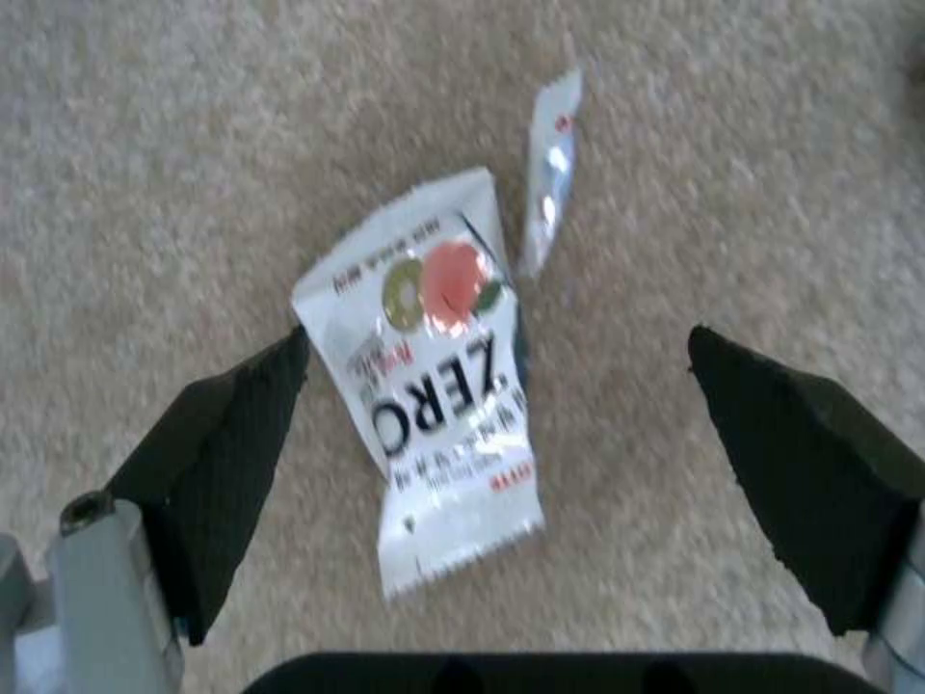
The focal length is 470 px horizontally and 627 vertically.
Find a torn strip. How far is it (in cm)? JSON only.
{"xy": [552, 173], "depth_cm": 13.8}
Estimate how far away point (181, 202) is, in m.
0.15
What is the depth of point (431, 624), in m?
0.16
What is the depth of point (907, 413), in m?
0.14
